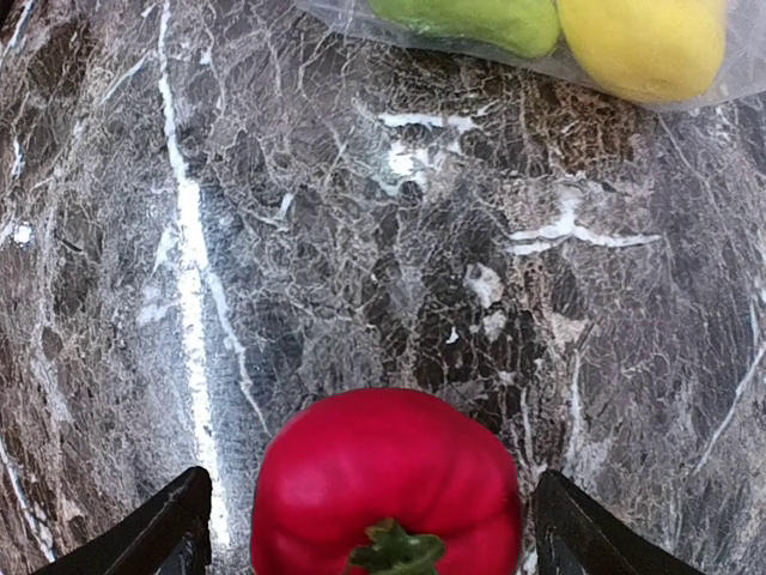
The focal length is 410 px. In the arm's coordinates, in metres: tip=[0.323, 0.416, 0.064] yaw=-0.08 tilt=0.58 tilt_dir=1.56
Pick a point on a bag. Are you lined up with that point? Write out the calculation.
Bag: pixel (663, 54)
Spot straight below the gripper: (373, 496)
Error right in the picture ≈ 0.103 m
Error up in the picture ≈ 0.133 m
Picture right, in the arm's axes = (cos(yaw), sin(yaw)) = (cos(-0.08), sin(-0.08)) = (0.997, -0.080)
Picture up, in the arm's axes = (-sin(yaw), cos(yaw)) = (0.080, 0.997)
Move = error right · picture right + error up · picture up = 0.103 · (0.997, -0.080) + 0.133 · (0.080, 0.997) = (0.113, 0.124) m
Goal = tip + move = (0.323, 0.416) + (0.113, 0.124) = (0.436, 0.540) m
Distance to move = √(0.113² + 0.124²) = 0.168 m
Lined up (within 0.02 m)? 0.168 ≥ 0.02, so no
